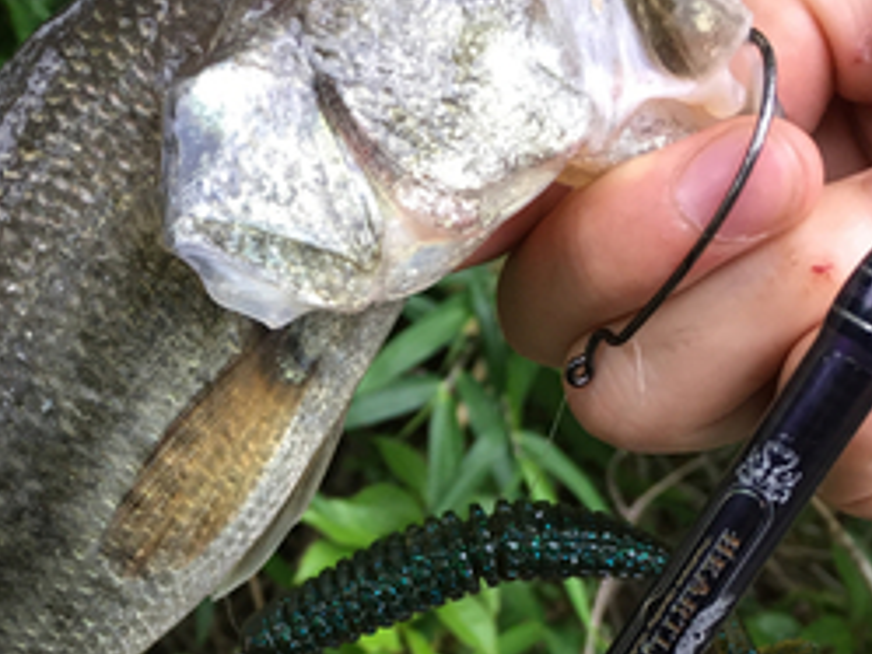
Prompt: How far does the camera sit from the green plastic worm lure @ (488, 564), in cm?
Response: The camera is 23.4 cm from the green plastic worm lure @ (488, 564).

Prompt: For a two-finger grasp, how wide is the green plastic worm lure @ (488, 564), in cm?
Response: It's about 1.0 cm across.

